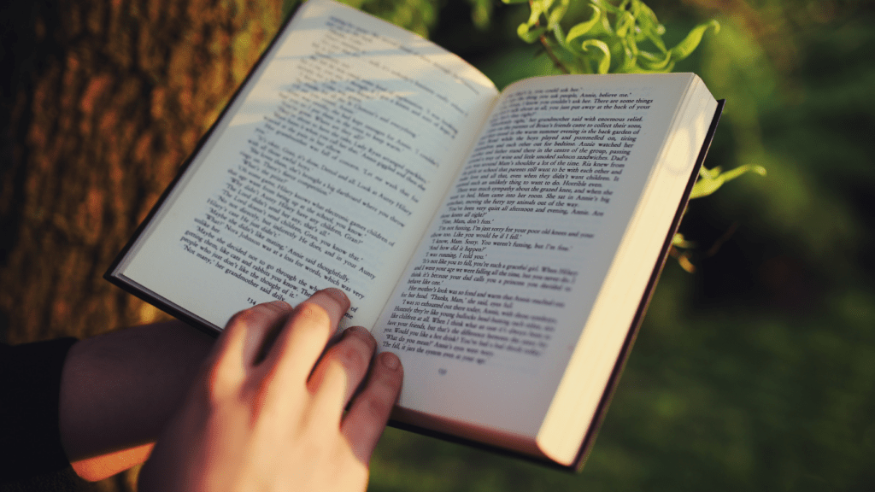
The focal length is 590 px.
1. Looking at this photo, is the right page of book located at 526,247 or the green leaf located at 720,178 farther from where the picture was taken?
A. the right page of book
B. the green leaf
B
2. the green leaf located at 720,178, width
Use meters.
0.011 m
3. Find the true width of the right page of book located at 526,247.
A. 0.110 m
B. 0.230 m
A
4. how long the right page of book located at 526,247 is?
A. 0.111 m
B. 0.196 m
B
